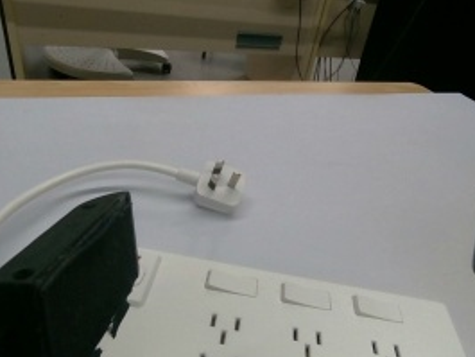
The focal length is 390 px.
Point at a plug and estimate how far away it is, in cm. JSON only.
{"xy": [219, 187], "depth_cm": 30.6}
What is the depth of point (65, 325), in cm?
6.4
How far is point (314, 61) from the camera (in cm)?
177.6
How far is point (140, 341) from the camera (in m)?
0.185
